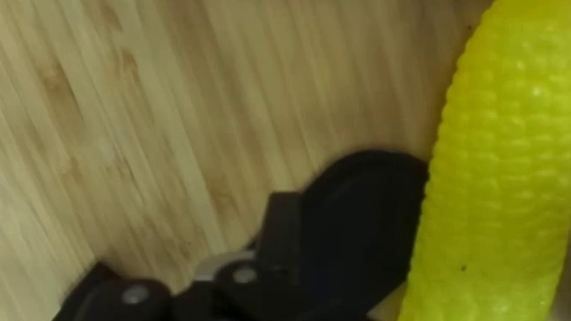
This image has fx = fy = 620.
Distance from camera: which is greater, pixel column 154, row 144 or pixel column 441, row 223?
pixel column 154, row 144
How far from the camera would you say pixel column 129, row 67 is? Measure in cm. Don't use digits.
twenty centimetres
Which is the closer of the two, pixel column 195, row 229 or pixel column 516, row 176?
pixel column 516, row 176
